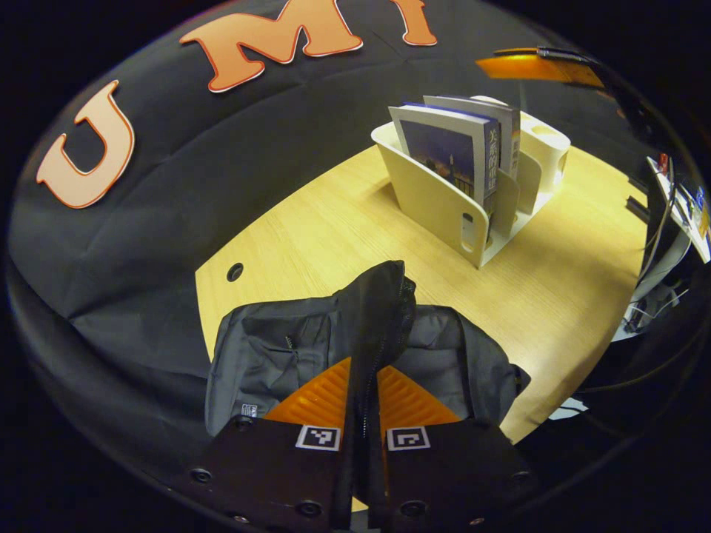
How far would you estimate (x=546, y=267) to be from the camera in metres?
0.304

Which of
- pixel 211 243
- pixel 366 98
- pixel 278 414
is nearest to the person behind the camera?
pixel 278 414

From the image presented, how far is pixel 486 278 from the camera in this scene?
1.101 feet

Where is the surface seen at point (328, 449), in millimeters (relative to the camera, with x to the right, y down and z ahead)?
(-9, 66, 54)

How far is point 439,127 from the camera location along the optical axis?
241 mm

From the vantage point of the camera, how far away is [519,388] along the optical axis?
0.694ft

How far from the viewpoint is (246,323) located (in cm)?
36.3

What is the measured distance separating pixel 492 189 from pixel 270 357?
16.45 inches

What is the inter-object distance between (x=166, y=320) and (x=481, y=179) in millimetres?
1045

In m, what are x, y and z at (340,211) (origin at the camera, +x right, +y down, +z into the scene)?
(-0.035, -0.146, 0.539)

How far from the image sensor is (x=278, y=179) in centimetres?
58.8

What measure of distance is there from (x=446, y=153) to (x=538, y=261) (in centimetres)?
25.2

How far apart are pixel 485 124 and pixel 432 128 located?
3.41 inches

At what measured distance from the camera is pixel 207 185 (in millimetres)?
476

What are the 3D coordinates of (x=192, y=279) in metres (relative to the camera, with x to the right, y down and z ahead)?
(-0.544, 0.047, 0.660)

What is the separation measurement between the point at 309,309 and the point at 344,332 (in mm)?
75

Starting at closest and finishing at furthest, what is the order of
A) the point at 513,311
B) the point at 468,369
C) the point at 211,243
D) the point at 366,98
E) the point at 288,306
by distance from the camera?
the point at 468,369, the point at 513,311, the point at 288,306, the point at 366,98, the point at 211,243

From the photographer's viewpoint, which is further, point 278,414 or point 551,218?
point 551,218

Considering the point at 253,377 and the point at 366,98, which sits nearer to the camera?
the point at 253,377

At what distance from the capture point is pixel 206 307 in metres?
0.539

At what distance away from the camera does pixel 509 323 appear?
285mm

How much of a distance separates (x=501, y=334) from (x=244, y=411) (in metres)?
0.401
